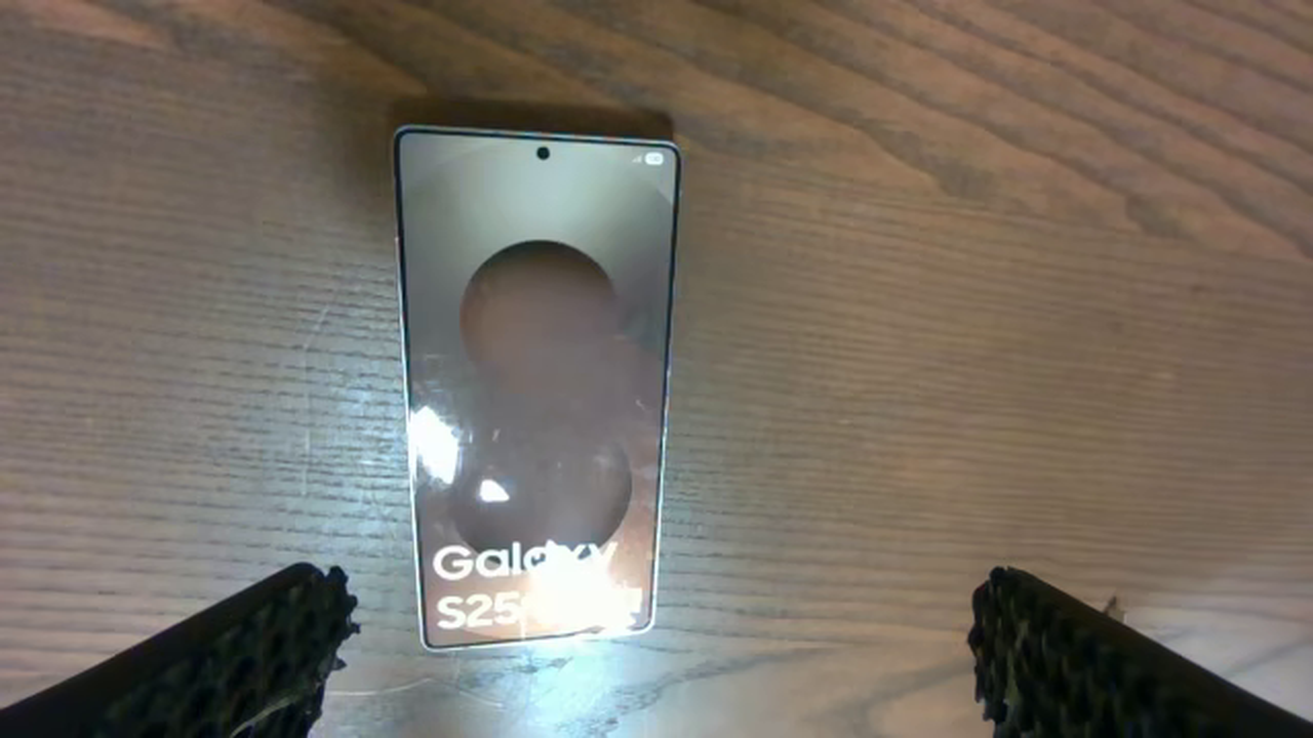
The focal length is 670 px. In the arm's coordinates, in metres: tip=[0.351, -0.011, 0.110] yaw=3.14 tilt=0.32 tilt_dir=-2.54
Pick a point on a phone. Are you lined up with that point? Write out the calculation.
Phone: pixel (536, 212)
Spot straight below the gripper: (559, 381)
Offset right in the image ~ -0.005 m
Offset up in the image ~ 0.050 m
Image right, in the arm's axes = (cos(yaw), sin(yaw)) = (cos(3.14), sin(3.14)) = (-1.000, 0.002)
Image up, in the arm's axes = (-sin(yaw), cos(yaw)) = (-0.002, -1.000)
Move = offset right * image right + offset up * image up = -0.005 * (-1.000, 0.002) + 0.050 * (-0.002, -1.000) = (0.005, -0.050) m
New position = tip + move = (0.351, -0.011) + (0.005, -0.050) = (0.356, -0.061) m
Distance to move = sqrt(0.005**2 + (-0.050)**2) = 0.050 m
Lined up (within 0.02 m)? 0.050 >= 0.02, so no
